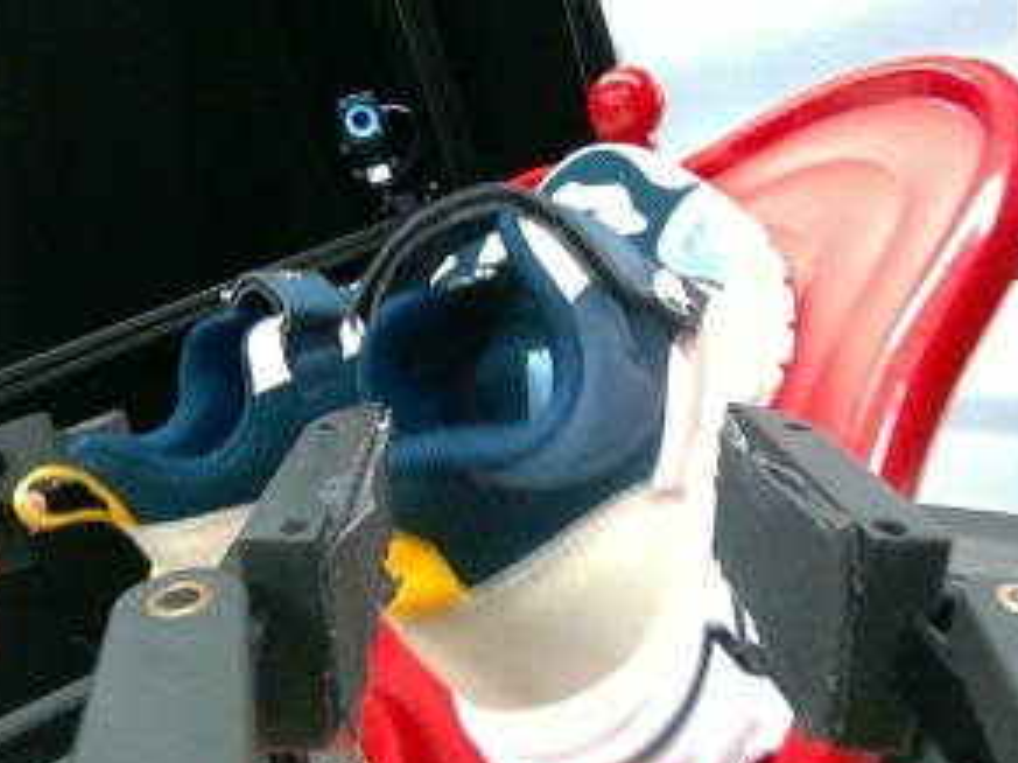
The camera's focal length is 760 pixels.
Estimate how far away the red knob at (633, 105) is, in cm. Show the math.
Physical size ≈ 3.1 cm
Edge pixels: (587, 98), (664, 110)
Apparent size = sqrt((664 - 587)^2 + (110 - 98)^2) = 78 px
Depth = focal length * physical size / apparent size = 760 * 3.1 / 78 = 30.2 cm
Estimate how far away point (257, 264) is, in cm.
126.8
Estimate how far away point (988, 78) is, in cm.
22.1
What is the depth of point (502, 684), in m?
0.150
